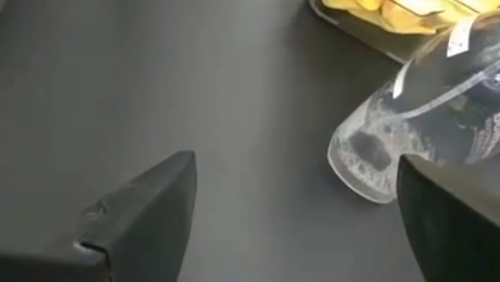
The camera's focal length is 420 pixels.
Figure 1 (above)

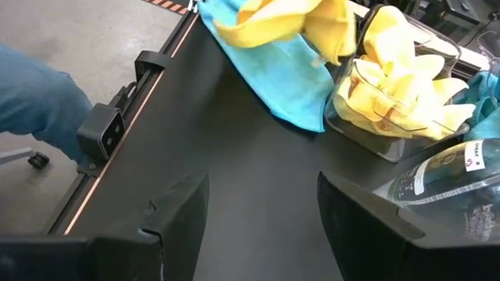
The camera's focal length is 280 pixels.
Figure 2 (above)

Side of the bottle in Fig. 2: right.
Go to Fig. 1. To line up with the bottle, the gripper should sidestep right.
